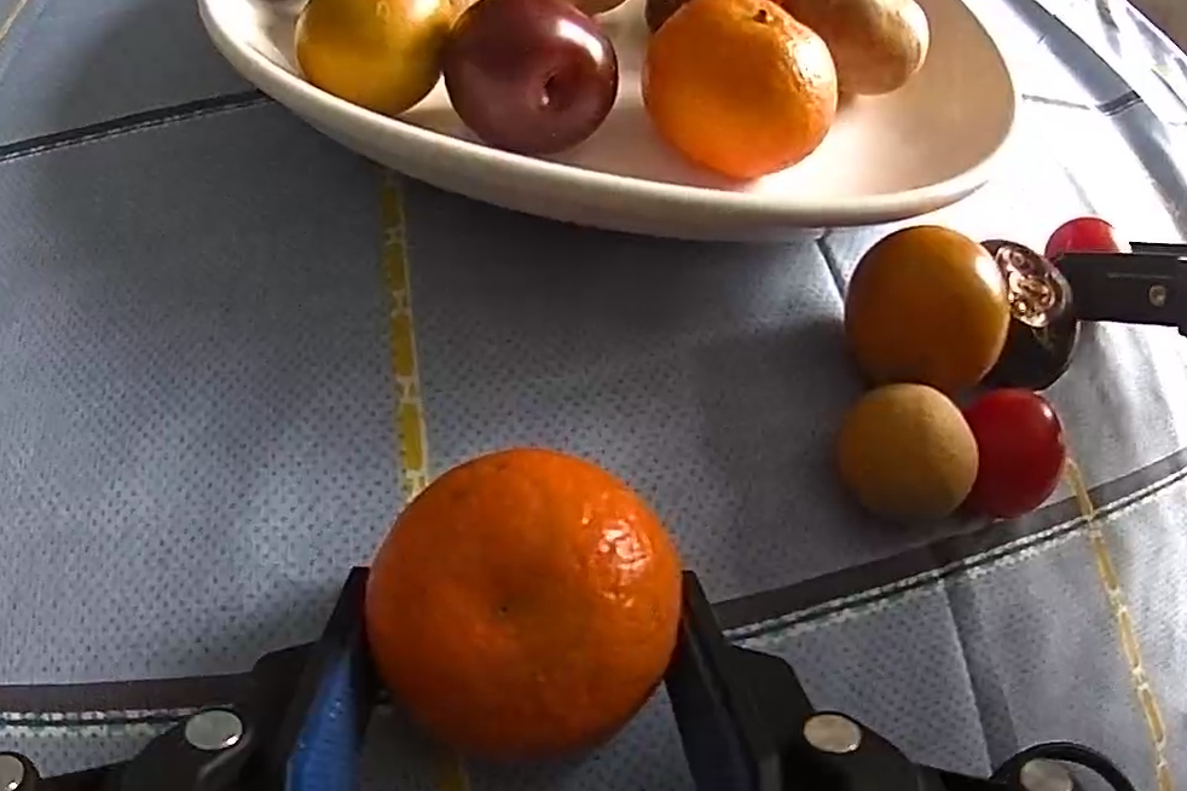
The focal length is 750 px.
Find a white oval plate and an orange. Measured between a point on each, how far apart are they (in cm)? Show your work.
White oval plate: at (897, 155), depth ~ 18.3 cm
Orange: at (521, 602), depth ~ 9.8 cm
Difference in the image plane ~ 14.5 cm
Depth difference = 18.3 - 9.8 = 8.5 cm
Total distance = sqrt(difference in the image plane**2 + depth difference**2) = sqrt(14.5**2 + 8.5**2) = 16.8 cm
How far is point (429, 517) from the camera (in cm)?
10.6
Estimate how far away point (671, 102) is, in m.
0.155
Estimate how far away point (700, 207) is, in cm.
12.8
